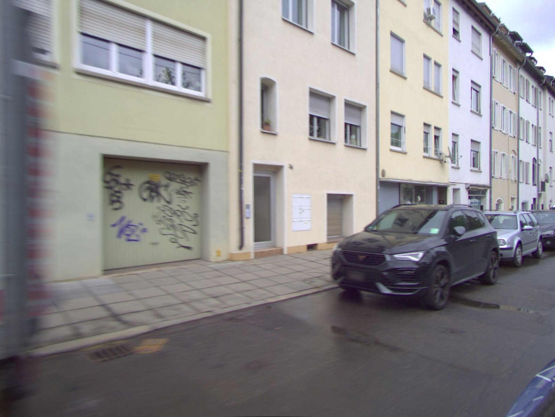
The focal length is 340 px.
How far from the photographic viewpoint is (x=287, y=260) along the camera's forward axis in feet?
28.8

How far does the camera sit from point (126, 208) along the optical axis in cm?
723

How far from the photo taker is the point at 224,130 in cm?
840

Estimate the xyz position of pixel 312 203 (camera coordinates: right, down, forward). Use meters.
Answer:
(1.04, -0.15, 10.37)

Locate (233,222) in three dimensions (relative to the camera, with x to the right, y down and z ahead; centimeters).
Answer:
(-108, 32, 845)

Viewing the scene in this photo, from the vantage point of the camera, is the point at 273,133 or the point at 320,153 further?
the point at 320,153

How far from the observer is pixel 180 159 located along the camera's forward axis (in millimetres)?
7646

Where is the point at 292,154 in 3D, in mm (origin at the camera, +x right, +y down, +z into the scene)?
(433, -1469, 9800)

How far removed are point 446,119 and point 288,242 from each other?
12.4m

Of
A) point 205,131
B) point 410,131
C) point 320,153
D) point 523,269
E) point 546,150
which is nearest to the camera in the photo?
point 205,131

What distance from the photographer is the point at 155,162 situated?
7.63 meters

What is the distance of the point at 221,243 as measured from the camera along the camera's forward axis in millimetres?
8383

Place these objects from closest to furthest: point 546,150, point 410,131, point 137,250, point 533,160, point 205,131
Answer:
1. point 137,250
2. point 205,131
3. point 410,131
4. point 533,160
5. point 546,150

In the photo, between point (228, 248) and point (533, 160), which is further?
point (533, 160)

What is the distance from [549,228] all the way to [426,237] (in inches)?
415

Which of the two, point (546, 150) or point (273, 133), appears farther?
point (546, 150)

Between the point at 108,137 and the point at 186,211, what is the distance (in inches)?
93.1

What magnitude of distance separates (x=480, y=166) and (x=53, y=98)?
2393 centimetres

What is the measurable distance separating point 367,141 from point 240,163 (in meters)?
5.82

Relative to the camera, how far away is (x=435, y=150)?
652 inches

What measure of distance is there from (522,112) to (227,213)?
28203 millimetres

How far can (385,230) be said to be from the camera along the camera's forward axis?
648cm

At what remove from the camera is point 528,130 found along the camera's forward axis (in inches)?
1105
